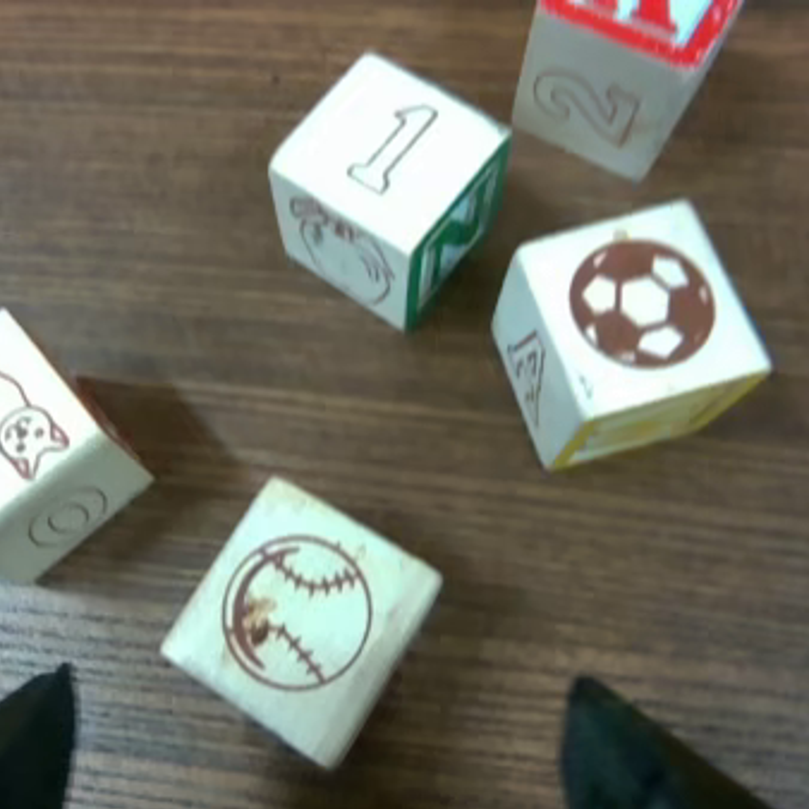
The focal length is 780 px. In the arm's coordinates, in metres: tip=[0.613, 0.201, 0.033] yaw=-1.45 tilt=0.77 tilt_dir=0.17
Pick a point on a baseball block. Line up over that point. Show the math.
Baseball block: pixel (295, 616)
Spot straight below the gripper: (320, 712)
Offset right in the image ≈ -0.003 m
Offset up in the image ≈ 0.014 m
Image right, in the arm's axes = (cos(yaw), sin(yaw)) = (cos(-1.45), sin(-1.45)) = (0.121, -0.993)
Image up, in the arm's axes = (-sin(yaw), cos(yaw)) = (0.993, 0.121)
Move = offset right × image right + offset up × image up = -0.003 × (0.121, -0.993) + 0.014 × (0.993, 0.121) = (0.014, 0.005) m
New position = tip + move = (0.613, 0.201) + (0.014, 0.005) = (0.627, 0.206) m
Length of the move = √(0.014² + 0.005²) = 0.015 m
Lined up to begin with (within 0.02 m)? 0.015 < 0.02, so yes
